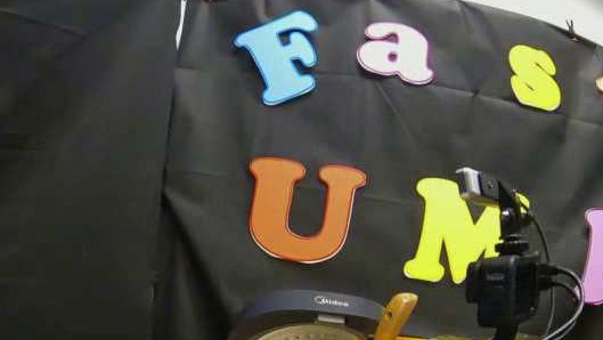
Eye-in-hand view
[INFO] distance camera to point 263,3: 45.4 inches
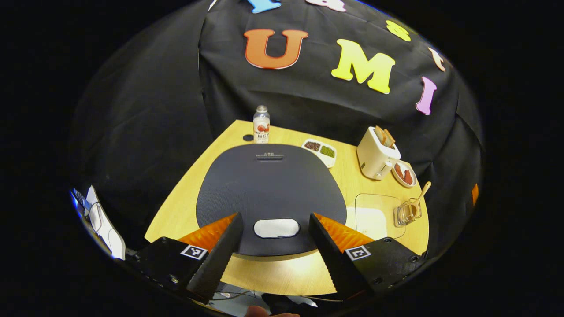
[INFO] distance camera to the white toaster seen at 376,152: 17.2 inches
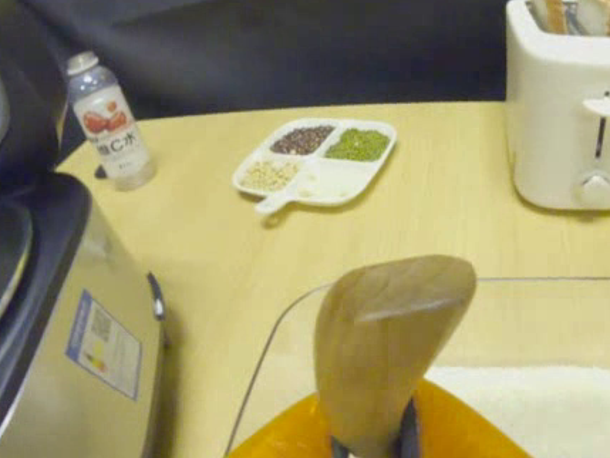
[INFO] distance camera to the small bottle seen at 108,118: 19.1 inches
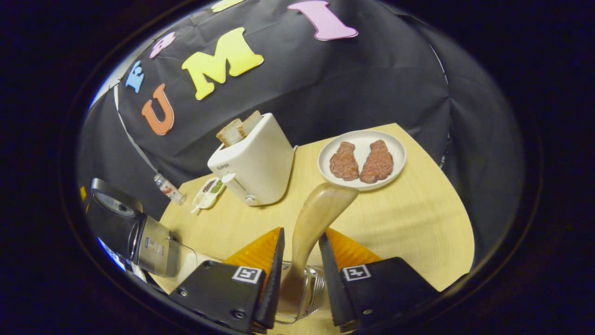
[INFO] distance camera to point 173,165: 28.4 inches
